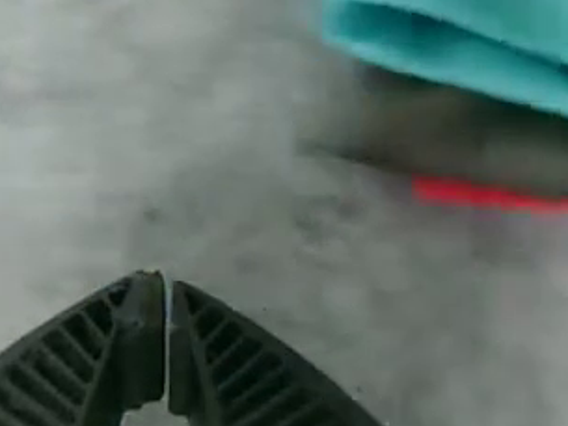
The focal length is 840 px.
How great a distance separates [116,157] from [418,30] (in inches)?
2.20

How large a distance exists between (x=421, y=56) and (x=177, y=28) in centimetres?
4.9

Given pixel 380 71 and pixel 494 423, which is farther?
pixel 494 423

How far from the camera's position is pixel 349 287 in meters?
0.141

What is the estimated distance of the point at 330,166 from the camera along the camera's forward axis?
142 mm

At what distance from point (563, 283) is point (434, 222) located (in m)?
0.024

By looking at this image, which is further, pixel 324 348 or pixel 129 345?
pixel 324 348

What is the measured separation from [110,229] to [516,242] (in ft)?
0.223

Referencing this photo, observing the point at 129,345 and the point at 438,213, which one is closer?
the point at 129,345

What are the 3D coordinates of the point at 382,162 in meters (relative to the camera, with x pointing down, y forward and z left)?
(-0.007, 0.121, -0.014)

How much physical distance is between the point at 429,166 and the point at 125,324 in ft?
0.157

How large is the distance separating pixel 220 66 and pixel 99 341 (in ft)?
0.169

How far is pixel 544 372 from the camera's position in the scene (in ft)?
0.477

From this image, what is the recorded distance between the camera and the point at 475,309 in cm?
14.4

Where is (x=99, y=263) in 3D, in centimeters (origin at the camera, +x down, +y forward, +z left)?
(0.8, 13.6, 3.0)

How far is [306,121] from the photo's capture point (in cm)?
14.1

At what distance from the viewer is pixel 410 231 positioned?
0.469 feet

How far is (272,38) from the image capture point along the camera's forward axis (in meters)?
0.141

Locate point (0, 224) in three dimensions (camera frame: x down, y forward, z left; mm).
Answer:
(2, 134, 46)

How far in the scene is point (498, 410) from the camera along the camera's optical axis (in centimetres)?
14.4

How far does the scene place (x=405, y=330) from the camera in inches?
5.61
